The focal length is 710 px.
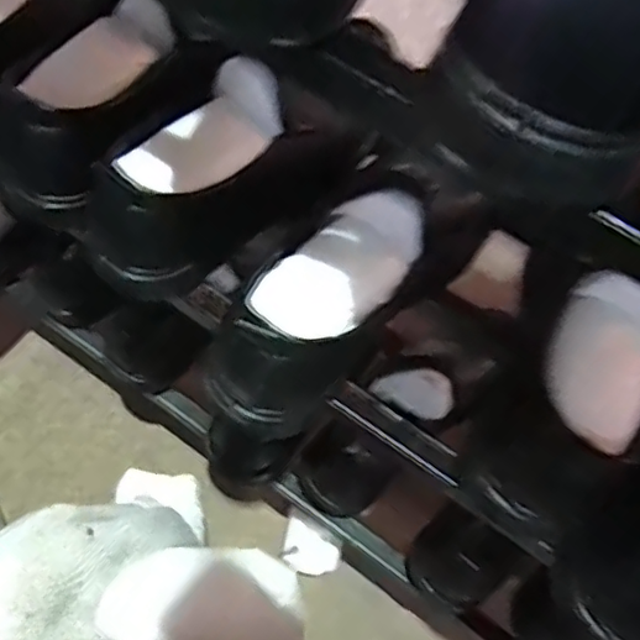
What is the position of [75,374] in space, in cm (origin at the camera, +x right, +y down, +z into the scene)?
(-29.6, 6.6, 82.9)

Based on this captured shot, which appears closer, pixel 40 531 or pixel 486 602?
pixel 40 531

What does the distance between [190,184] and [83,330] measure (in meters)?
0.348

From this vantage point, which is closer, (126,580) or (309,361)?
(126,580)

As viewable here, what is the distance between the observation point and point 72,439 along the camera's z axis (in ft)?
2.626

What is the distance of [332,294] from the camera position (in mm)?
400

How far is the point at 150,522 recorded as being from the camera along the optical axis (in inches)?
14.39

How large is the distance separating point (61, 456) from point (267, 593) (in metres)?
0.538

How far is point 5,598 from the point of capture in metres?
0.314

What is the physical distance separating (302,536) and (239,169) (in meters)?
0.424

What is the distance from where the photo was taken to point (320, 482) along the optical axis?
2.155ft

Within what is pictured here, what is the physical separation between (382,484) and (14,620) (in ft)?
1.294

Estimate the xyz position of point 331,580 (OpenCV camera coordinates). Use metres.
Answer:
(0.013, 0.288, 0.765)

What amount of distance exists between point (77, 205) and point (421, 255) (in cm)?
22.4

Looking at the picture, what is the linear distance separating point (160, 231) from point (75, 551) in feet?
0.741

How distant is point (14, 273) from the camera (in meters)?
0.705

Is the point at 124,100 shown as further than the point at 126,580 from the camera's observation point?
Yes

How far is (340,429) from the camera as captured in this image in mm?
653

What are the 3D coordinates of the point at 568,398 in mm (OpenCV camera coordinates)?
(132, 44, 400)

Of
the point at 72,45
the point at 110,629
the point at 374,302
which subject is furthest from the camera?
the point at 72,45

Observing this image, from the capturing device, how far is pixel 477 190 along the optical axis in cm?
49.0

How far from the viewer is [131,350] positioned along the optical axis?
70.8cm

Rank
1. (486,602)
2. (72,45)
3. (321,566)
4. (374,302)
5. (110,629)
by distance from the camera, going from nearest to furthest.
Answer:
(110,629)
(374,302)
(72,45)
(486,602)
(321,566)
